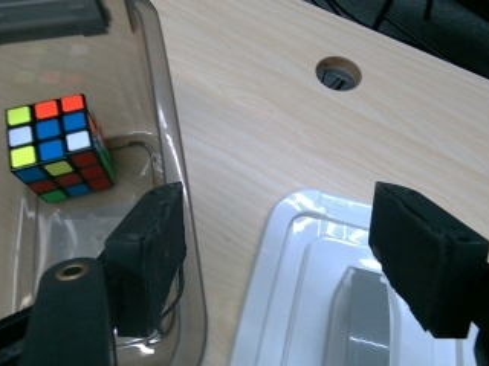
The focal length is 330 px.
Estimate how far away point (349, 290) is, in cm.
25.4
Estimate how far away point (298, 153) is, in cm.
30.9
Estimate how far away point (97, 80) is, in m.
0.257
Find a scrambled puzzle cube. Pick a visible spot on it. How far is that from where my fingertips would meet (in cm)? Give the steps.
Where the fingertips would meet: at (274, 202), depth ≈ 11.2 cm
Scrambled puzzle cube: at (61, 162), depth ≈ 23.1 cm
Forward = object depth - fingertip depth = 23.1 - 11.2 = 11.9 cm
Right of the fingertips ≈ -13.9 cm
Down from the fingertips ≈ -2.1 cm
Total distance = √(forward² + right² + down²) = √(11.9² + (-13.9)² + (-2.1)²) = 18.4 cm
